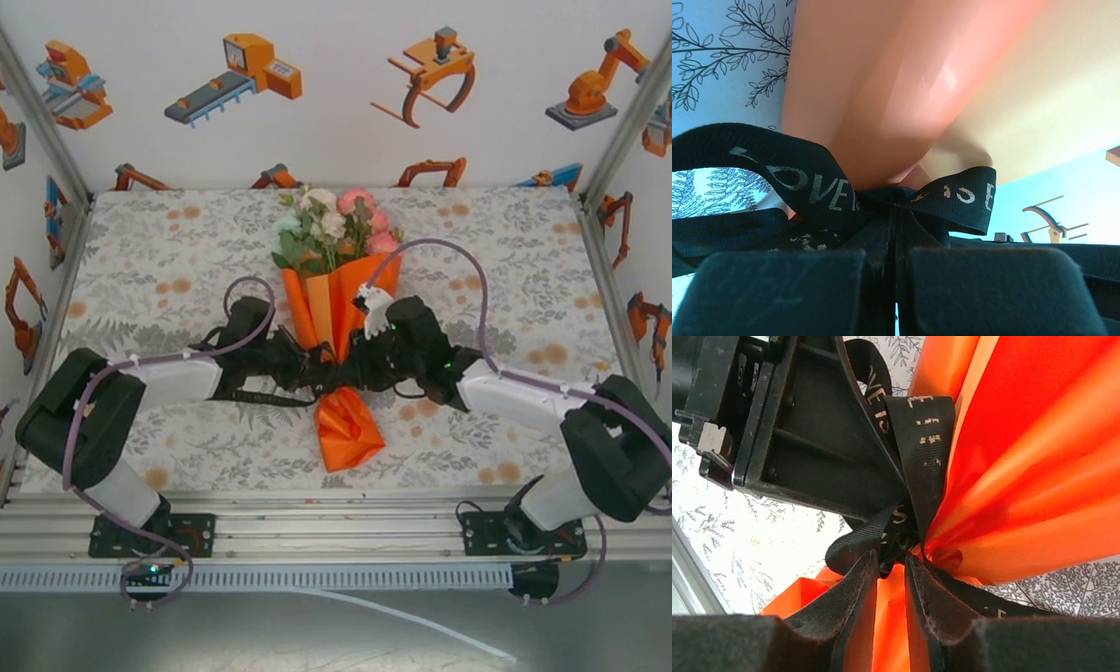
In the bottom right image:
Operator: How far from the camera would you say the paper seen at <1071, 437> is? Round it.
Robot: ~13 cm
Operator: In this picture, how far from the camera is the ribbon seen at <919, 446>? Round it.
Robot: ~15 cm
Operator: How far would I have to move to get from the ribbon seen at <919, 446> to the paper seen at <1071, 437> in a straight line? Round it.
Robot: ~6 cm
